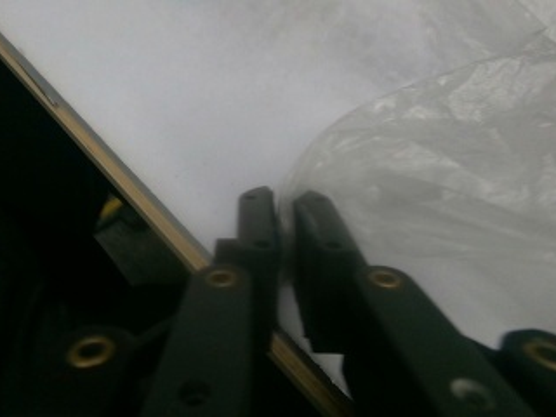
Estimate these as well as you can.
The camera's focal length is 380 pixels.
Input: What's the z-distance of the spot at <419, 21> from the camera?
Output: roughly 17 centimeters
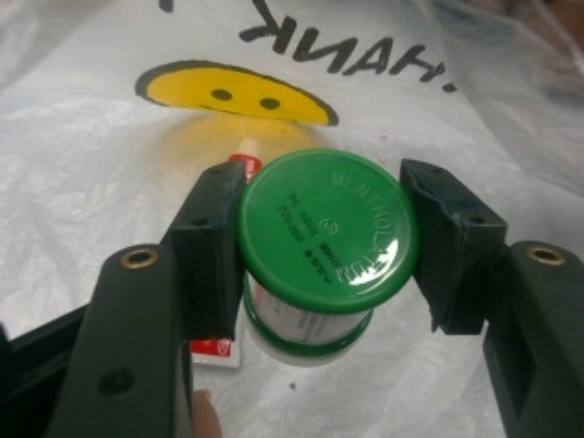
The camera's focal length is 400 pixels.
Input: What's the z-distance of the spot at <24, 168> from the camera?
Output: roughly 22 centimeters
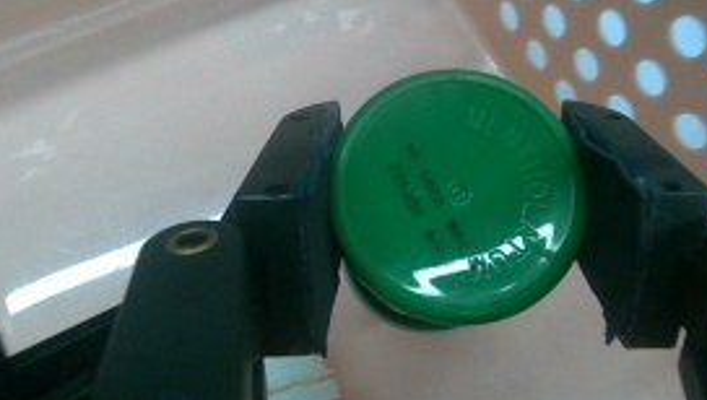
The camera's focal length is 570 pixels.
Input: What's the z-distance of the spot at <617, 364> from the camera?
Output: roughly 15 centimeters
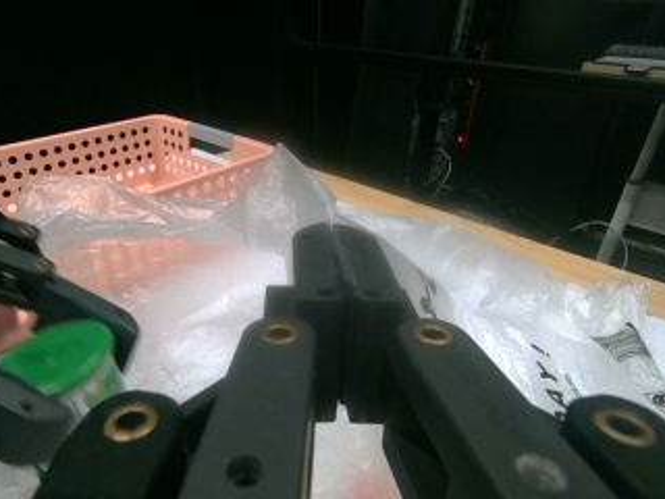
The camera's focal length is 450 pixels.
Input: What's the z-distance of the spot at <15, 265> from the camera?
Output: roughly 16 centimeters
